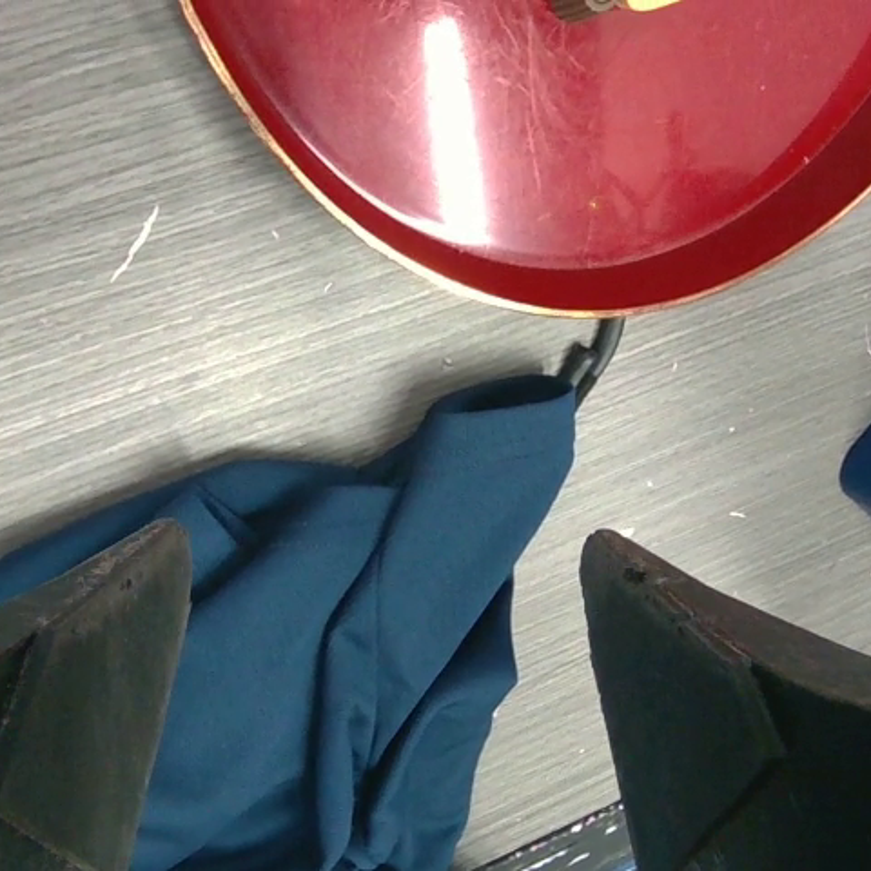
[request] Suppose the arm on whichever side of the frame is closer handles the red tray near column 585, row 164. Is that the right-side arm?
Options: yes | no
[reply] yes
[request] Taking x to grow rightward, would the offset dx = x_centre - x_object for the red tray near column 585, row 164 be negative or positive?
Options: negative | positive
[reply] negative
